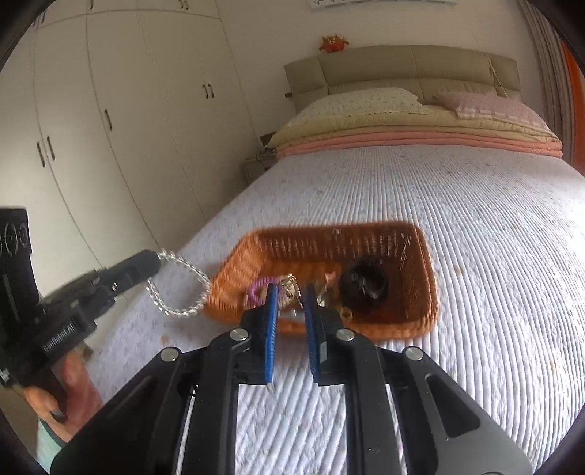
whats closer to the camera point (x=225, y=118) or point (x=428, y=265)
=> point (x=428, y=265)
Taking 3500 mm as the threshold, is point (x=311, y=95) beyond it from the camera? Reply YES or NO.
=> NO
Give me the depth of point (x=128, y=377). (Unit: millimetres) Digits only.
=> 242
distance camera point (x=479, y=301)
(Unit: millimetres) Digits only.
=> 219
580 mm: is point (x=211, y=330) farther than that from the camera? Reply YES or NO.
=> NO
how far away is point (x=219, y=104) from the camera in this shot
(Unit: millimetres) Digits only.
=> 1486
